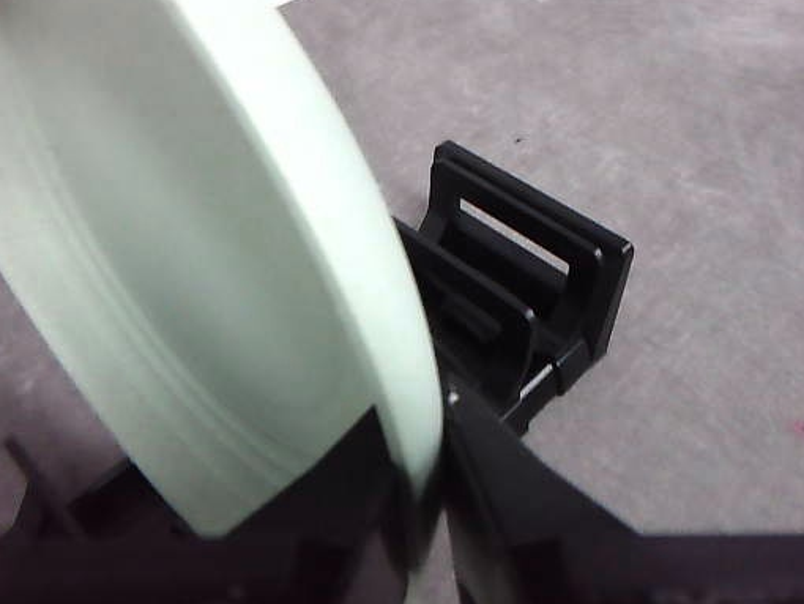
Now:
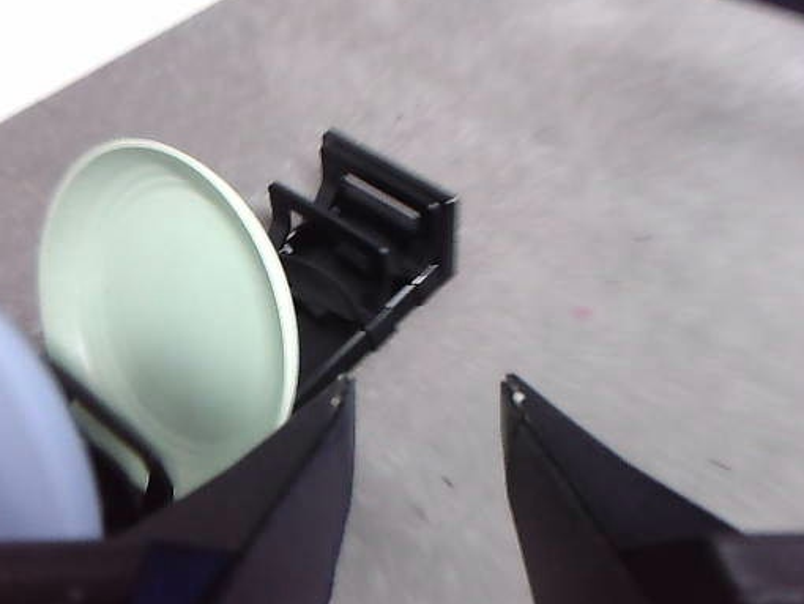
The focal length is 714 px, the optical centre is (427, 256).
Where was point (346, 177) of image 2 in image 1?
[461, 205]
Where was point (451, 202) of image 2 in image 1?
[625, 251]
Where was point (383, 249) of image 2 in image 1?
[529, 314]
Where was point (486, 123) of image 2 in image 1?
[633, 154]
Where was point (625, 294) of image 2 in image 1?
out of view
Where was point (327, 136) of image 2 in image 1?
[440, 150]
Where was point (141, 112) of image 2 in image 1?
hidden
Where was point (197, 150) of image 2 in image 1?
hidden
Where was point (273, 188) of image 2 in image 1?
hidden
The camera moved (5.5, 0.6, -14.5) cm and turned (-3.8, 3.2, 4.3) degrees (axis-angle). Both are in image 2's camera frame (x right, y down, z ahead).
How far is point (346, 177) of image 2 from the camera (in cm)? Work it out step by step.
Same point in image 1: (461, 205)
Lens distortion: small
Corrected for the turn = (461, 205) rotated by (3.8, -3.2, -4.3) degrees = (415, 156)
Disparity in x = 415 - 346 = 69 px
Pixels from centre = 415 - 427 = -12 px
Depth = (focal length · move right - pixels from centre · move ahead) / disparity = (714 · 5.5 - (-12) · (-14.5)) / 69 = (3927 - 174) / 69 = 3753 / 69 = 54.4 cm
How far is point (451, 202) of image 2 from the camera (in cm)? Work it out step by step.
Same point in image 1: (625, 251)
Lens distortion: small
Corrected for the turn = (625, 251) rotated by (3.8, -3.2, -4.3) degrees = (581, 191)
Disparity in x = 581 - 451 = 130 px
Pixels from centre = 581 - 427 = 154 px
Depth = (focal length · move right - pixels from centre · move ahead) / disparity = (714 · 5.5 - 154 · (-14.5)) / 130 = (3927 - (-2233)) / 130 = 6160 / 130 = 47.4 cm
